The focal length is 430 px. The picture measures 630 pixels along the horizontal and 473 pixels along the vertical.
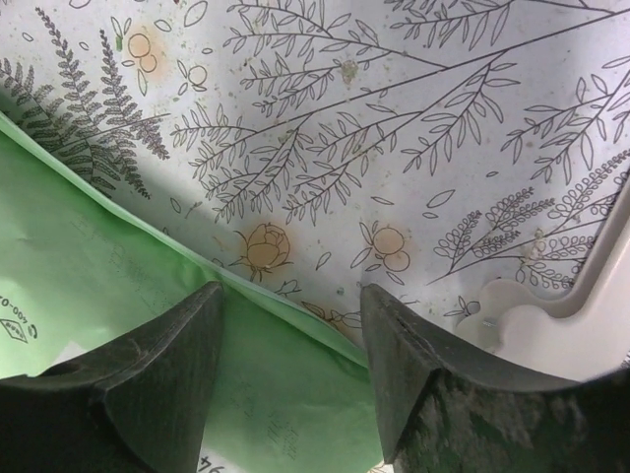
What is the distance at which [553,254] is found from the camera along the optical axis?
132 mm

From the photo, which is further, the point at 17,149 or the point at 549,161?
the point at 17,149

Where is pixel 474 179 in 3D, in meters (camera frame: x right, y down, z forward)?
(0.048, -0.017, 0.131)

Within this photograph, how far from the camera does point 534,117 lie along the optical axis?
122 mm

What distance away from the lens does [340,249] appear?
0.15 m

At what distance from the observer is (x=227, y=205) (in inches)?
6.10

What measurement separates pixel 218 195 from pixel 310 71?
5.4cm

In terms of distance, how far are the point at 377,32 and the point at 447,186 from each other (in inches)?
1.97

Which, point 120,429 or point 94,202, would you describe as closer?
point 120,429

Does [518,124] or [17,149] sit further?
[17,149]

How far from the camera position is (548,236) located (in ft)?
0.43

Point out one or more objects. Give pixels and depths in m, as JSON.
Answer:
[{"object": "scoop", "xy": [629, 247], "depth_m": 0.126}]

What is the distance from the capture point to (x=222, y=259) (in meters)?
0.16

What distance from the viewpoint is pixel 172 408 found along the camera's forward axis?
0.09 meters

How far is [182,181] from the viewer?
15.6 centimetres

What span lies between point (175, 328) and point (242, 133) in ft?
0.24

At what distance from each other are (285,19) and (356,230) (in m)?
0.07

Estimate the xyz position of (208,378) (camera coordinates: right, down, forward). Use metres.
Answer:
(-0.033, 0.044, 0.128)
